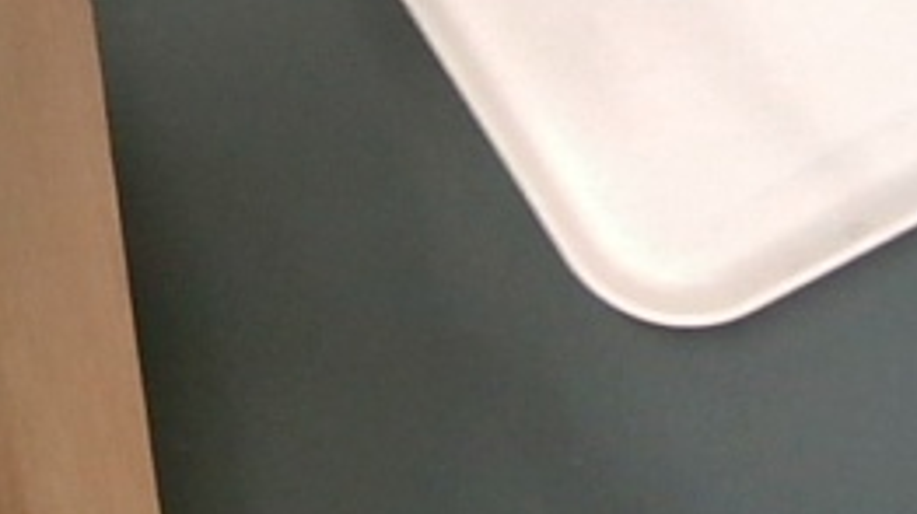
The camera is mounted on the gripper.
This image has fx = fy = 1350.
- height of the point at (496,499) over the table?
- 0.0 centimeters
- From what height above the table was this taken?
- 35.5 centimeters
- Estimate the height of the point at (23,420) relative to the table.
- 18.5 centimeters
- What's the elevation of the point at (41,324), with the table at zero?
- 17.5 centimeters
